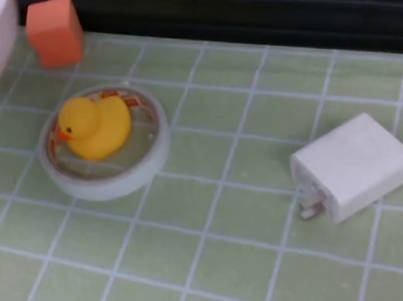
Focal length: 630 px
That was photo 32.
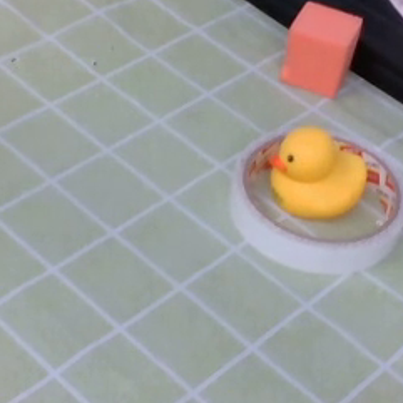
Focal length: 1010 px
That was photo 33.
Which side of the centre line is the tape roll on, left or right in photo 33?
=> Right
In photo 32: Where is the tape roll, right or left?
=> Left
